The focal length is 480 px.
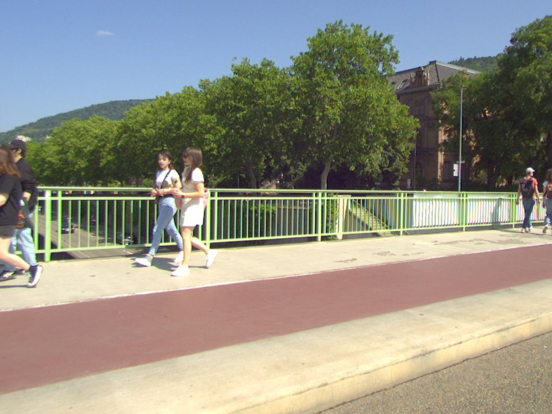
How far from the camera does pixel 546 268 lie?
7405 millimetres

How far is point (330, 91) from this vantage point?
36.4m

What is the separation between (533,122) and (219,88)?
29740 mm

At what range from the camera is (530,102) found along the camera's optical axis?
1579 inches

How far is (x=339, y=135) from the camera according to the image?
46.6 meters

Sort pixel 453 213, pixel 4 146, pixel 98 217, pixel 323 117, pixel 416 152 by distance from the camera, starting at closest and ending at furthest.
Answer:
pixel 4 146 < pixel 98 217 < pixel 453 213 < pixel 323 117 < pixel 416 152

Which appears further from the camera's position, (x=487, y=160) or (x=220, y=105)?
(x=487, y=160)

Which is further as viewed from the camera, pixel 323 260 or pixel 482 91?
pixel 482 91

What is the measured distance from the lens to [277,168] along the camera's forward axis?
2842 inches

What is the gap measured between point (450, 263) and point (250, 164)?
4251 centimetres

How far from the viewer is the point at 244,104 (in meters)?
44.1

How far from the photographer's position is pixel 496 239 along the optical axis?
35.5ft

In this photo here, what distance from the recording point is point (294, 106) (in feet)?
131

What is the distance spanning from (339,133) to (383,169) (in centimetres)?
2164

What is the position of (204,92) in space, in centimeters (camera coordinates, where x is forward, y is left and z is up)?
(4900, 725, 1124)

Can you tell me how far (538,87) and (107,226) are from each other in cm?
4995

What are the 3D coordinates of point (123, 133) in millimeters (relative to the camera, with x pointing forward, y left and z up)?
(72397, 22501, 10611)

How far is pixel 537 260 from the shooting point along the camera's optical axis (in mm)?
8050

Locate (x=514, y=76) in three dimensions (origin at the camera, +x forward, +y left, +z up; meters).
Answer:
(45.61, -23.67, 12.46)

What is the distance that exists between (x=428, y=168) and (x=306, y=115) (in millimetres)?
37581

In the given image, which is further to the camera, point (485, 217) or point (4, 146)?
point (485, 217)

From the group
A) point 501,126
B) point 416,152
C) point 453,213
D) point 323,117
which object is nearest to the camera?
point 453,213

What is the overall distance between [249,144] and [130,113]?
32.3 m
